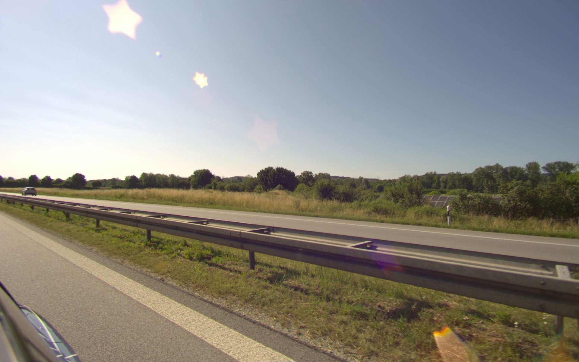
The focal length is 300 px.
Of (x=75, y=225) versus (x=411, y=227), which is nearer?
(x=75, y=225)

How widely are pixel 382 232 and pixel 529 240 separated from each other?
14.5ft

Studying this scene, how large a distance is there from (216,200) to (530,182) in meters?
27.9

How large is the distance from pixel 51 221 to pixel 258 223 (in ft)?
27.8

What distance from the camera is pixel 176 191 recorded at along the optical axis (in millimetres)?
39828

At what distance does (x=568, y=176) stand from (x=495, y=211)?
4564mm

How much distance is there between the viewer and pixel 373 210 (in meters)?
24.7

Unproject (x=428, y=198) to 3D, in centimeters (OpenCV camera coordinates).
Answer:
(1129, 137, 2366)

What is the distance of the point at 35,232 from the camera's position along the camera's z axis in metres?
9.64

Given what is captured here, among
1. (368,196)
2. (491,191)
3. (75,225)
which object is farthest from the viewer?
(368,196)

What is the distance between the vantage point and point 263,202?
99.4 ft

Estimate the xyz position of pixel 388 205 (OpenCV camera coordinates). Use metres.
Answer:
(8.63, 2.09, 25.14)

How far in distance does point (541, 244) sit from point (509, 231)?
3.94 metres

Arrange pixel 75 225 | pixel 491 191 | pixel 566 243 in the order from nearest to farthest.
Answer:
pixel 566 243, pixel 75 225, pixel 491 191

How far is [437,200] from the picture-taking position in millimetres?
24024

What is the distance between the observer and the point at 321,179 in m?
31.2

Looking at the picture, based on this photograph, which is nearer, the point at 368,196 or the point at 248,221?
the point at 248,221

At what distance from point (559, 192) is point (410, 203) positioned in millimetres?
9222

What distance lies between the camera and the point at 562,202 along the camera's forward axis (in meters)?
18.7

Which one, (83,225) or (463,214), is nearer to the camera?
(83,225)

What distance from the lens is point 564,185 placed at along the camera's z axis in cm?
1915

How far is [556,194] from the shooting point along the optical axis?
62.6ft

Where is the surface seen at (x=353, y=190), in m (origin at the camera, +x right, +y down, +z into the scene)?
(6.75, 0.98, 29.44)
